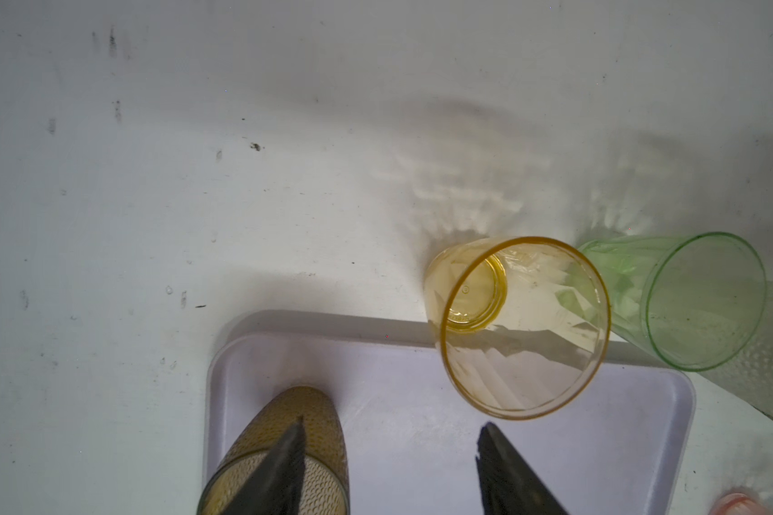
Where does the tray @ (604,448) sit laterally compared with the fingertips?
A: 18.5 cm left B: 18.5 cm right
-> B
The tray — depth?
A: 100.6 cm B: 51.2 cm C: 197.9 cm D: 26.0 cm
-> D
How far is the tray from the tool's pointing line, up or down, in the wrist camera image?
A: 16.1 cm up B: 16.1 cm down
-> B
